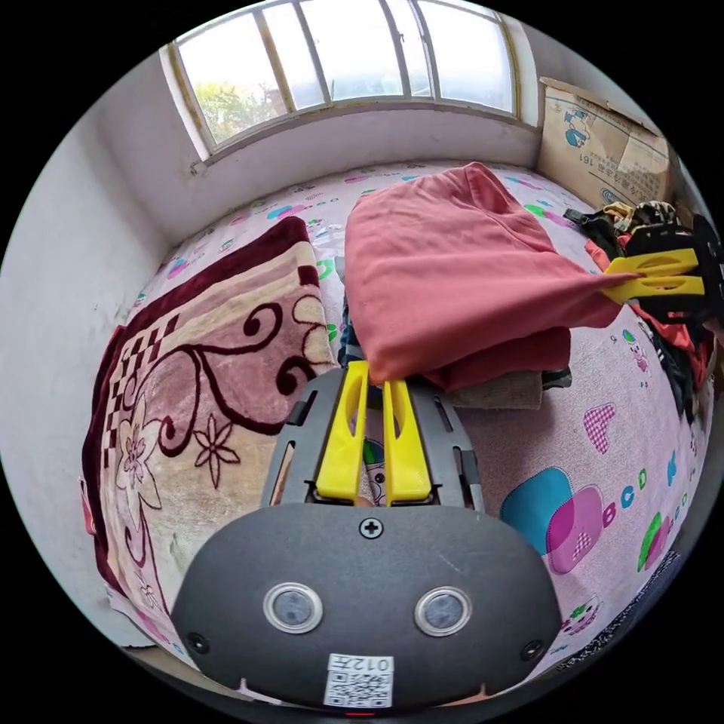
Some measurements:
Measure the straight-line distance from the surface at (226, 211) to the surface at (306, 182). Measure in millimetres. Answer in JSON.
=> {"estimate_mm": 638}
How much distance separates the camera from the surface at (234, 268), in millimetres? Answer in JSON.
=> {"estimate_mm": 550}
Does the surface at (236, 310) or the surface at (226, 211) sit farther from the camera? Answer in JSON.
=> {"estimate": "surface at (226, 211)"}
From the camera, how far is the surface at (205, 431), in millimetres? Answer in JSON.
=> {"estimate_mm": 304}
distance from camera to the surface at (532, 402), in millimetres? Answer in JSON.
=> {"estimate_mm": 211}
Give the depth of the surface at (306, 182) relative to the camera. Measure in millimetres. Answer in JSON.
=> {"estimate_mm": 1082}
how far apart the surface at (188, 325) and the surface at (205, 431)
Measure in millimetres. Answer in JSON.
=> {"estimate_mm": 353}
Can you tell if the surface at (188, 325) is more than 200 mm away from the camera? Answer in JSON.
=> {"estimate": true}
